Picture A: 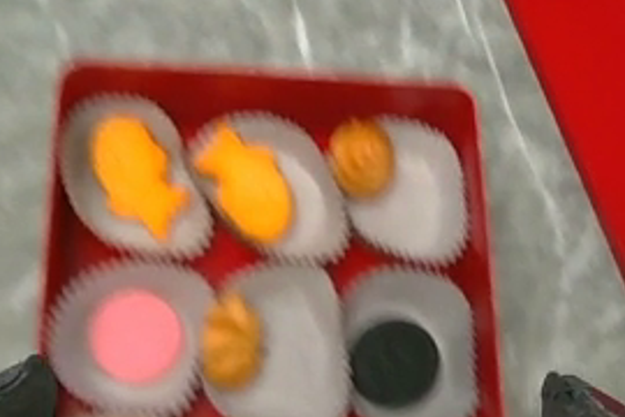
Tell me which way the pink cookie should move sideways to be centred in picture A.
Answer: right
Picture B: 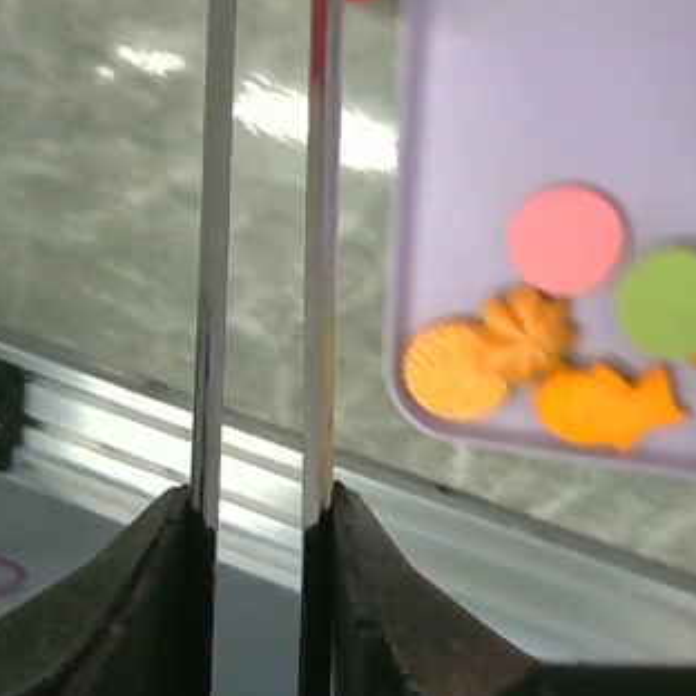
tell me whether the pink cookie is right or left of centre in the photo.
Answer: right
